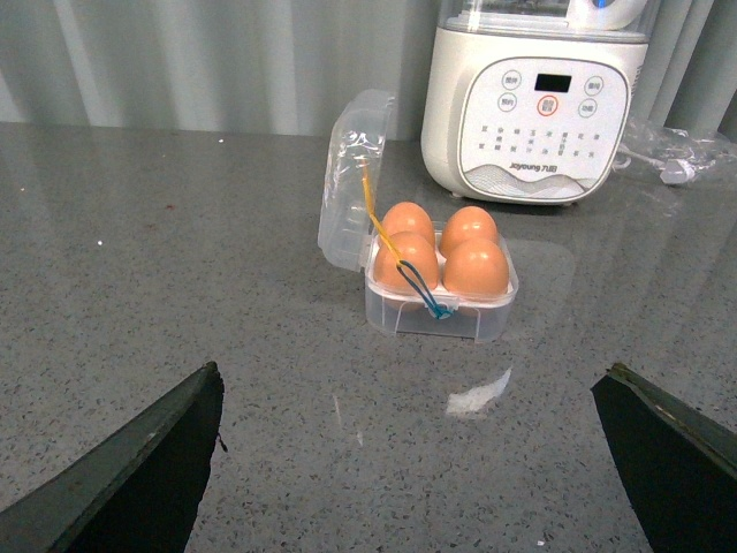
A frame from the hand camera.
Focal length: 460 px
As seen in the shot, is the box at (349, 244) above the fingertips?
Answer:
yes
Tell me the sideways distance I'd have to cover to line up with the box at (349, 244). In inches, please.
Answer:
0.8 in left
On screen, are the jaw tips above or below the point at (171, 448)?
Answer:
above
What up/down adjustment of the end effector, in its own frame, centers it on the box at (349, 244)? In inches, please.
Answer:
2.1 in down
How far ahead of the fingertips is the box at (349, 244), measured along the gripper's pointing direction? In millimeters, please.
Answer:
183 mm
